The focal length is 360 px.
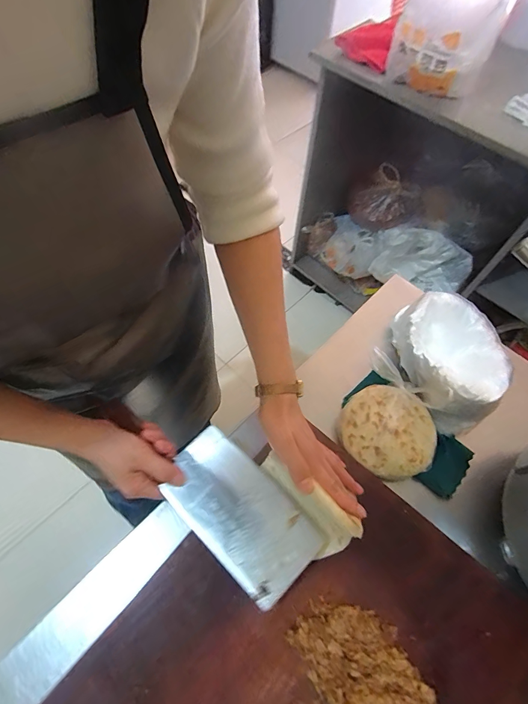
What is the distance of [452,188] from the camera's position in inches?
48.38

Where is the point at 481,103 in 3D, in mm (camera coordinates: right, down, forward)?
(517, -590, 846)

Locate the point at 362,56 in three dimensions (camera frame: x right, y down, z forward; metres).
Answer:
(0.238, -0.710, 0.856)

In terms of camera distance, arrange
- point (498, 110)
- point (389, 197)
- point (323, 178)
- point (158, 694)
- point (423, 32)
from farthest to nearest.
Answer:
1. point (323, 178)
2. point (389, 197)
3. point (498, 110)
4. point (423, 32)
5. point (158, 694)

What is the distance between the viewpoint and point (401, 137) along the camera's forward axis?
1402 millimetres

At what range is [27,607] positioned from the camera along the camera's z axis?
1.146 metres

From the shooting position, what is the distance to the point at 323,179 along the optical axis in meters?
1.469

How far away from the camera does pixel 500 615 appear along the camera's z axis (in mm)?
396

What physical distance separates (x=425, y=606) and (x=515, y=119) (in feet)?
3.172

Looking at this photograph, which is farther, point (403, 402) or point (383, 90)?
point (383, 90)

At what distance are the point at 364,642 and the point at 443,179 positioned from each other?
138.7cm

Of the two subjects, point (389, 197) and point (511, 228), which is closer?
point (511, 228)

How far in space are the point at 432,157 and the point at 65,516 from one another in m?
1.972

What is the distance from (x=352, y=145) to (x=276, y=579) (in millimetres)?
1512

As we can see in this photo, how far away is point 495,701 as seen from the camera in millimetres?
375

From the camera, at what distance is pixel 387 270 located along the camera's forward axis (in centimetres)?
123.5

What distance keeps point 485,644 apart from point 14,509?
1.571m

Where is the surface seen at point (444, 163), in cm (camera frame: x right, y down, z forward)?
(64.7, -67.3, 127.6)

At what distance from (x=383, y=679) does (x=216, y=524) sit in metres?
0.223

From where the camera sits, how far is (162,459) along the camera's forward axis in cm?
41.1

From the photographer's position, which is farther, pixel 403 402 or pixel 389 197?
pixel 389 197

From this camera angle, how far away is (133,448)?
402mm

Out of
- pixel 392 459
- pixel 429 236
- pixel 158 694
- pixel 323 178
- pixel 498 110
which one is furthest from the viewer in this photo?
pixel 323 178
